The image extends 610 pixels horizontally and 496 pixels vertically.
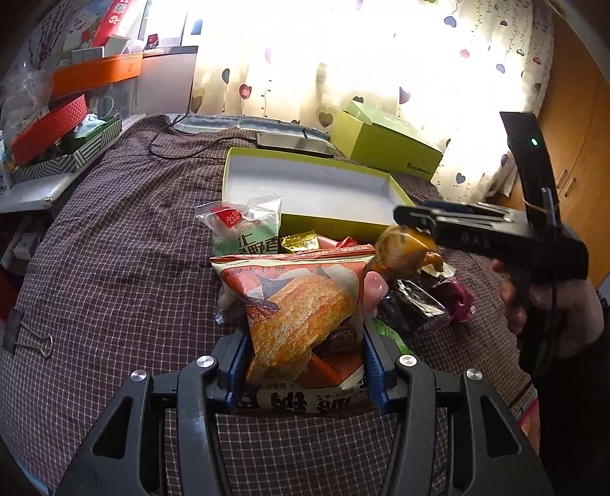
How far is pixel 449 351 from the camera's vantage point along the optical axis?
0.664ft

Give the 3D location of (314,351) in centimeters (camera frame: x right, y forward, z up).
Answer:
(0.4, 8.6, -3.7)

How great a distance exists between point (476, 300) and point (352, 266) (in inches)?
11.42

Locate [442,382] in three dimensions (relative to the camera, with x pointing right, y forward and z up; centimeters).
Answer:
(5.1, 6.5, -4.6)

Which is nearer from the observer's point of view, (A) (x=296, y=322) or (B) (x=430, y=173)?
(A) (x=296, y=322)

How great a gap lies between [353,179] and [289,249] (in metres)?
0.24

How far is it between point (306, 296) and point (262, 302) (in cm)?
1.8

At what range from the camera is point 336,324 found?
0.09 m

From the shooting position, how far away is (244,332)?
0.309 ft

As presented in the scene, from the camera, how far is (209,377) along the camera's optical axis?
0.227 feet

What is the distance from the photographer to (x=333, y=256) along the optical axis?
0.375 feet

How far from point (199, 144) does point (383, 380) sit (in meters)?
0.43

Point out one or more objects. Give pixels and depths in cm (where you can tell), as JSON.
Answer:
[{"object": "orange-and-white snack bag", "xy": [301, 321], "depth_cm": 8.7}, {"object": "binder clip", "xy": [34, 340]}]

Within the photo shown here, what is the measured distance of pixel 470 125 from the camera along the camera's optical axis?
0.63 meters

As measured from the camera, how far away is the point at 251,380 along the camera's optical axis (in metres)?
0.08

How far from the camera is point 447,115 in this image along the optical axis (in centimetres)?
61.9

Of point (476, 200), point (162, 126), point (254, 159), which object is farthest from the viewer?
point (476, 200)

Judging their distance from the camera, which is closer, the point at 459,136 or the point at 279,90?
the point at 279,90
